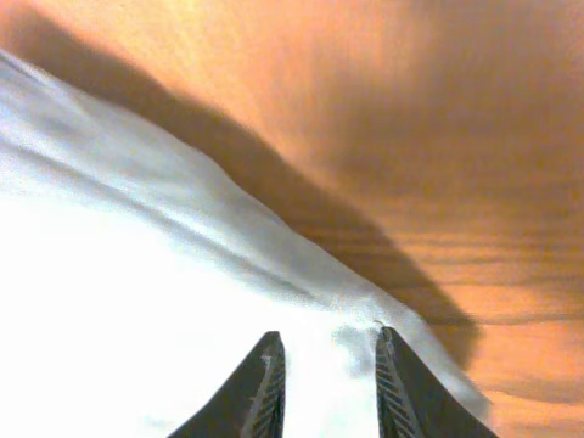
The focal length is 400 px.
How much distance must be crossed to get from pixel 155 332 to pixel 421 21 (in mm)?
192

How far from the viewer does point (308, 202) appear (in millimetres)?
175

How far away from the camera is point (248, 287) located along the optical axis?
0.187 m

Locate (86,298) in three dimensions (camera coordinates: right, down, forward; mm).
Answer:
(-97, 38, 197)

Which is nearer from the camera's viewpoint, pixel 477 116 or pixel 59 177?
pixel 477 116

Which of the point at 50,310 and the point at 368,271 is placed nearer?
the point at 368,271

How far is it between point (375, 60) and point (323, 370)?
0.479ft

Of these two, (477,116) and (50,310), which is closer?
(477,116)

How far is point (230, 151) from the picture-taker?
7.01 inches

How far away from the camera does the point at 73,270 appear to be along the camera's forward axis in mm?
197

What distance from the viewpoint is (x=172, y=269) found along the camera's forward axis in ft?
0.626

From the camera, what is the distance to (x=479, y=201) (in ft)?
0.561

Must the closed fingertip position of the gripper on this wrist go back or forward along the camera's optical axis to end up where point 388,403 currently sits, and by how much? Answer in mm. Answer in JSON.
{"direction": "back", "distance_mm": 20}

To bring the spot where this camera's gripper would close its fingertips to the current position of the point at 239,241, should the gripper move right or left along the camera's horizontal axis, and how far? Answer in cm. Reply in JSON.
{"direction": "left", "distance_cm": 3.3}

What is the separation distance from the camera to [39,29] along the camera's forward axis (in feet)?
0.606

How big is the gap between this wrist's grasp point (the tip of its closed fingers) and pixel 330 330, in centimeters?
9.2

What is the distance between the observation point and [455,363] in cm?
17.0

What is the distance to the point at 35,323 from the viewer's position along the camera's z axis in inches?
7.87

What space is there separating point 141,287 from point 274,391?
0.128m

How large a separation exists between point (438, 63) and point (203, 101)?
0.107 meters

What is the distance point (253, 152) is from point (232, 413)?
130 millimetres

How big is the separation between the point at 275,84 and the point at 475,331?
0.142 m

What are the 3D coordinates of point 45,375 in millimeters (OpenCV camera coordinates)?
(-118, 75, 200)

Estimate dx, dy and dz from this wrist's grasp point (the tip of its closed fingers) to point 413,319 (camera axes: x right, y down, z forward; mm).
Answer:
(44, 9, 73)

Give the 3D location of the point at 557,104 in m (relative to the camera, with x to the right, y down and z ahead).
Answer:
(0.122, -0.053, 0.170)
